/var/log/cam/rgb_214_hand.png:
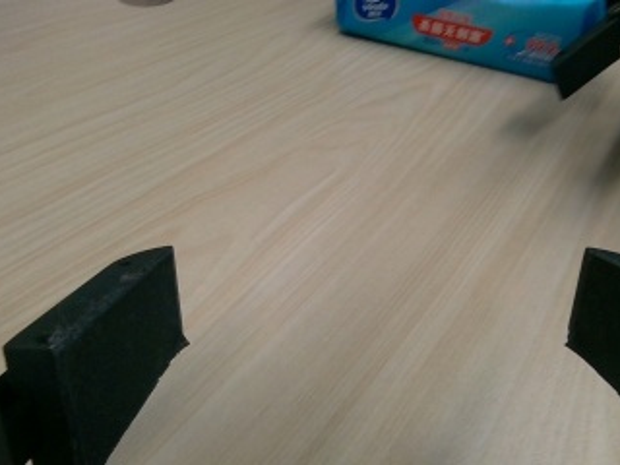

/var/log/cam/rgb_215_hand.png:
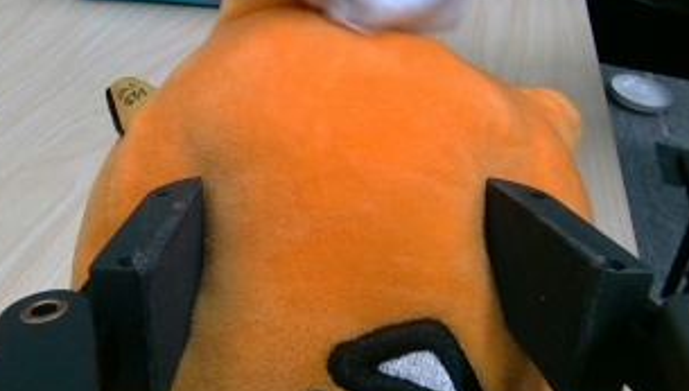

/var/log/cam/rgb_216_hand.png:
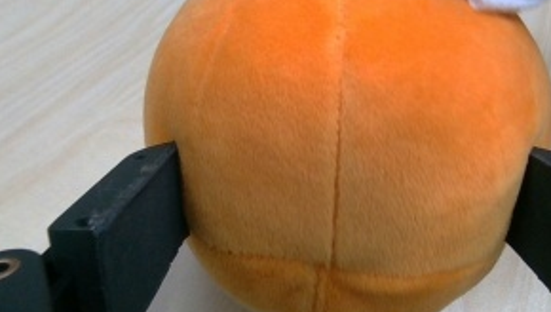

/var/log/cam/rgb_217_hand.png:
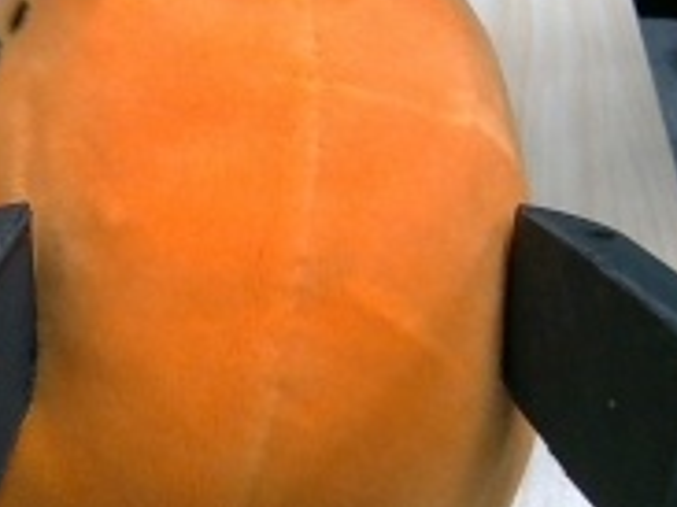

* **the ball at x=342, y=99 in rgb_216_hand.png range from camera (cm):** 6.7
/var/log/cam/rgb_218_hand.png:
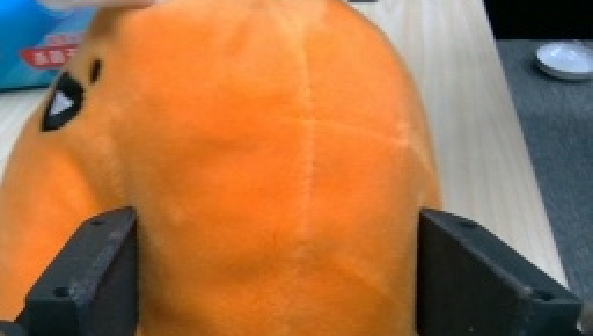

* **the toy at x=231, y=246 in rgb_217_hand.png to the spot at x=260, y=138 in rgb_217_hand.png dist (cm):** 1.2
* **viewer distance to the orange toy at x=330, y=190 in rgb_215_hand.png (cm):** 8.5
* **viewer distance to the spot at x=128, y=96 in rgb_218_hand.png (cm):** 9.6
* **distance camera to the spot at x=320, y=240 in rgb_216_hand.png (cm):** 7.4
